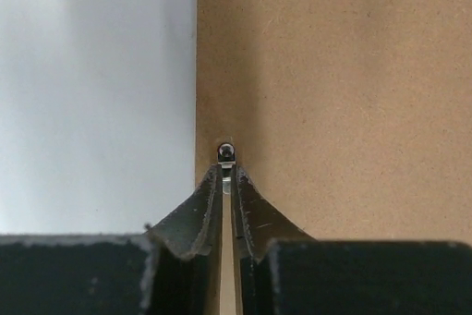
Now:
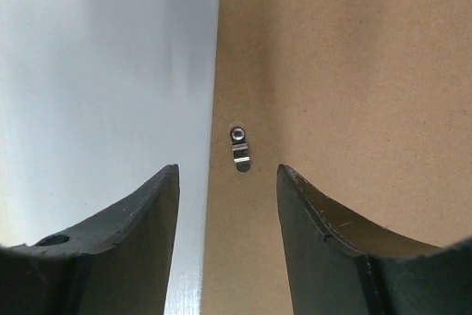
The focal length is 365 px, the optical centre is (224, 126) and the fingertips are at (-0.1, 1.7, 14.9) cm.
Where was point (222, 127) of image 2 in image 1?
[208, 142]
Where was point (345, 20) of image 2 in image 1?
[351, 13]
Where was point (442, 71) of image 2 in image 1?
[466, 71]
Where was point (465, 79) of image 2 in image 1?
out of view
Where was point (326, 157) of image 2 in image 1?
[329, 173]
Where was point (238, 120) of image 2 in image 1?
[226, 135]
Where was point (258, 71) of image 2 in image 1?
[247, 77]
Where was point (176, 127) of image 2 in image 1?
[155, 144]
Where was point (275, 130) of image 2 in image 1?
[270, 145]
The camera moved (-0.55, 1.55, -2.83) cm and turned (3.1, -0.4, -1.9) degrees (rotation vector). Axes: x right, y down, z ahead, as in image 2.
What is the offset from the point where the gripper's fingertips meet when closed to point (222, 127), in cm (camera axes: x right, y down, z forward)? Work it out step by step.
In image 1: (208, 142)
Lens distortion: small
With the camera's turn undone = (208, 142) rotated by (-3.1, 0.4, 1.9) degrees = (210, 161)
Parallax in y = 161 − 127 = 34 px
Pixels from centre = 161 − 126 = 35 px
Depth = (focal length × move down − pixels from centre × move ahead) / parallax = (365 × 1.55 − 35 × (-2.83)) / 34 = (565.75 − (-99.05)) / 34 = 664.8 / 34 = 19.6 cm
Right of the camera = (x − centre x) × depth / focal length = (222 − 224) × 19.6 / 365 = -0.1 cm
Down from the camera = (y − centre y) × depth / focal length = (127 − 126) × 19.6 / 365 = 0.1 cm
Offset = (right, down, depth) − fingertips = (-0.1, 0.1, 19.6) − (-0.1, 1.7, 14.9) = (0.0, -1.6, 4.7) cm
Between the fingers? no
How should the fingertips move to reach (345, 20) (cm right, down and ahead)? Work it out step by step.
In image 1: (351, 13)
Lens distortion: small
With the camera's turn undone = (351, 13) rotated by (-3.1, 0.4, 1.9) degrees = (355, 38)
Parallax in y = 38 − 20 = 18 px
Pixels from centre = 38 − 126 = -88 px
Depth = (focal length × move down − pixels from centre × move ahead) / parallax = (365 × 1.55 − (-88) × (-2.83)) / 18 = (565.75 − 249.04) / 18 = 316.71 / 18 = 17.6 cm
Right of the camera = (x − centre x) × depth / focal length = (345 − 224) × 17.6 / 365 = 5.8 cm
Down from the camera = (y − centre y) × depth / focal length = (20 − 126) × 17.6 / 365 = -5.1 cm
Offset = (right, down, depth) − fingertips = (5.8, -5.1, 17.6) − (-0.1, 1.7, 14.9) = (5.9, -6.8, 2.7) cm
Between the fingers? no
